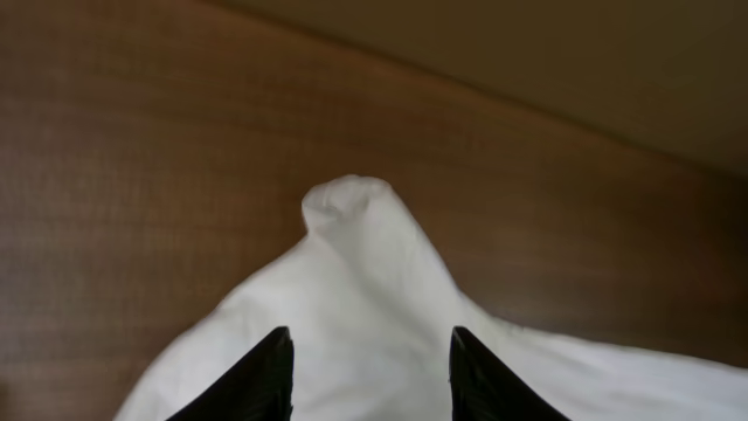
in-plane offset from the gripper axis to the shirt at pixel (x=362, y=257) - left 1 cm / down 7 cm
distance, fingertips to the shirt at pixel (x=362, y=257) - 17 cm
